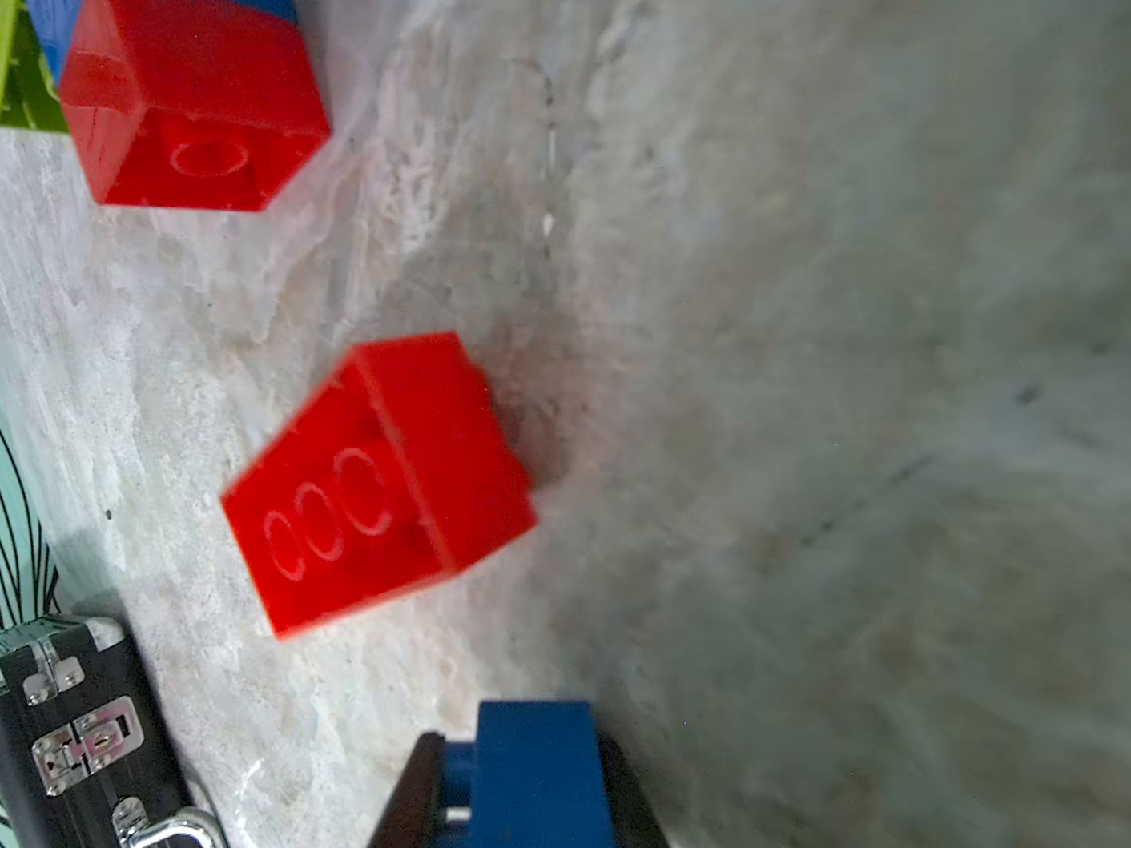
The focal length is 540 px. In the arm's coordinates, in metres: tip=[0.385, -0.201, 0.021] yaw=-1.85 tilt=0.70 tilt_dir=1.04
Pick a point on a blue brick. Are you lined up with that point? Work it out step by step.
Blue brick: at (538, 817)
Going straight down, the gripper lands at: (550, 715)
Error right in the picture ≈ 0.015 m (as if seen from straight overhead; perspective puts the point's pixel left of the landing spot)
Error up in the picture ≈ 0.012 m (as if seen from straight overhead; perspective puts the point's pixel below the landing spot)
Picture right, in the arm's axes = (cos(yaw), sin(yaw)) = (cos(-1.85), sin(-1.85)) = (-0.276, -0.961)
Picture up, in the arm's axes = (-sin(yaw), cos(yaw)) = (0.961, -0.276)
Move = error right × picture right + error up × picture up = 0.015 × (-0.276, -0.961) + 0.012 × (0.961, -0.276) = (0.007, -0.018) m
Goal = tip + move = (0.385, -0.201) + (0.007, -0.018) = (0.392, -0.219) m
Length of the move = √(0.007² + (-0.018)²) = 0.019 m
Lined up (within 0.02 m)? 0.019 < 0.02, so yes
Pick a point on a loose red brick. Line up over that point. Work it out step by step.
Loose red brick: at (386, 473)
Going straight down, the gripper lands at: (550, 715)
Error right in the picture ≈ -0.011 m
Error up in the picture ≈ 0.051 m
Picture right, in the arm's axes = (cos(yaw), sin(yaw)) = (cos(-1.85), sin(-1.85)) = (-0.276, -0.961)
Picture up, in the arm's axes = (-sin(yaw), cos(yaw)) = (0.961, -0.276)
Move = error right × picture right + error up × picture up = -0.011 × (-0.276, -0.961) + 0.051 × (0.961, -0.276) = (0.052, -0.004) m
Goal = tip + move = (0.385, -0.201) + (0.052, -0.004) = (0.437, -0.205) m
Length of the move = √(0.052² + (-0.004)²) = 0.052 m
Already lined up (within 0.02 m)? 0.052 ≥ 0.02, so no
